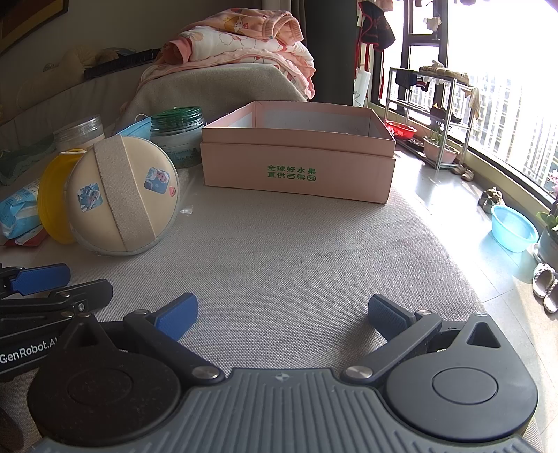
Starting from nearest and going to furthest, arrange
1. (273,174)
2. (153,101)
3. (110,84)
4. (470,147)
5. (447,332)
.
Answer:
1. (447,332)
2. (273,174)
3. (153,101)
4. (110,84)
5. (470,147)

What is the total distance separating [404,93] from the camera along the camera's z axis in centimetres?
219.1

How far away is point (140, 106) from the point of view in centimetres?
35.6

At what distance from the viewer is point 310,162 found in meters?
0.235

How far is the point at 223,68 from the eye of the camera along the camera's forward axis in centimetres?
35.8

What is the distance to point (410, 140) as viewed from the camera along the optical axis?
2.061 meters

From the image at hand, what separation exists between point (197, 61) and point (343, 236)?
1.288ft

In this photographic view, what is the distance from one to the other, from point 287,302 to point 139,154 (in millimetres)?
156

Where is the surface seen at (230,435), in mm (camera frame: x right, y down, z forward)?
(-10, 37, 37)

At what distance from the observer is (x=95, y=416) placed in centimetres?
3.2

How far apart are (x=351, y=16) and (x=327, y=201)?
3.046 ft

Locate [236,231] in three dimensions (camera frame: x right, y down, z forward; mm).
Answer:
(-37, -2, 209)

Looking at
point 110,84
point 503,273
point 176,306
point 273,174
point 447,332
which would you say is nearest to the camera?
point 447,332

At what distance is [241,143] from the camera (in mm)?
238

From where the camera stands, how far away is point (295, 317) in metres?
0.144

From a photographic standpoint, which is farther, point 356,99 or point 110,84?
point 356,99

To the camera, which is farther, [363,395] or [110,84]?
[110,84]

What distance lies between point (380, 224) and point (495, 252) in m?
1.228

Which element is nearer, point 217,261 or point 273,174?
point 217,261

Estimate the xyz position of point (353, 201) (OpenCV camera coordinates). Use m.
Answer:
(0.070, -0.032, 0.249)

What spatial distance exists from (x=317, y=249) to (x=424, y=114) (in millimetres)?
2184

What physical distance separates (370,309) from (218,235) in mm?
128

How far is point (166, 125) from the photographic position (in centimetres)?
25.1
